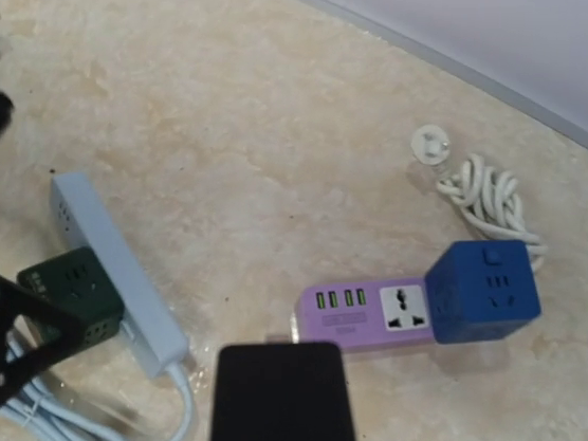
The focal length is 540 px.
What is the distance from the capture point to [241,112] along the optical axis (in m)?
0.498

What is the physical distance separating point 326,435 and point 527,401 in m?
0.390

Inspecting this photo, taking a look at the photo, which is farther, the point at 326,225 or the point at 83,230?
the point at 326,225

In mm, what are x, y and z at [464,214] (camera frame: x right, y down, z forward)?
(151, -6, 468)

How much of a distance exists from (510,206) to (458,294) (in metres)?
0.141

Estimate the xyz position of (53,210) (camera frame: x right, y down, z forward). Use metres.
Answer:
(-0.195, -0.008, 0.414)

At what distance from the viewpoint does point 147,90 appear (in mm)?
497

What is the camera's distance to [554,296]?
0.456 metres

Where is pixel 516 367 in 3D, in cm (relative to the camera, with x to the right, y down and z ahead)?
(18.6, 12.2, 42.3)

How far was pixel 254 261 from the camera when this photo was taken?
0.436 m

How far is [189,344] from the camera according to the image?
39.9 centimetres

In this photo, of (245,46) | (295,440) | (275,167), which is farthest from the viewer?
(245,46)

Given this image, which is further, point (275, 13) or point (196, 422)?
point (275, 13)

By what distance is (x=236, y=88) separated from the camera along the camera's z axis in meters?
0.510

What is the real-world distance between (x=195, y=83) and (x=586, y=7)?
1.248 ft

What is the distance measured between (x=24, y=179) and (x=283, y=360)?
415mm

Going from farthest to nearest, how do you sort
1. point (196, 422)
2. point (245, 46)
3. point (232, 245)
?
point (245, 46) > point (232, 245) > point (196, 422)

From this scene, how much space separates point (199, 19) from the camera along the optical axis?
0.545 meters

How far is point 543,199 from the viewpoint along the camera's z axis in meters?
0.500

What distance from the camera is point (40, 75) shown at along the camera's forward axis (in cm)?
49.1

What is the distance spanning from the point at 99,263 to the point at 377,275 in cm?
22.0

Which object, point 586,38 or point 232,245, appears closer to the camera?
point 232,245

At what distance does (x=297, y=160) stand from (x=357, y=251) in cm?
9.9
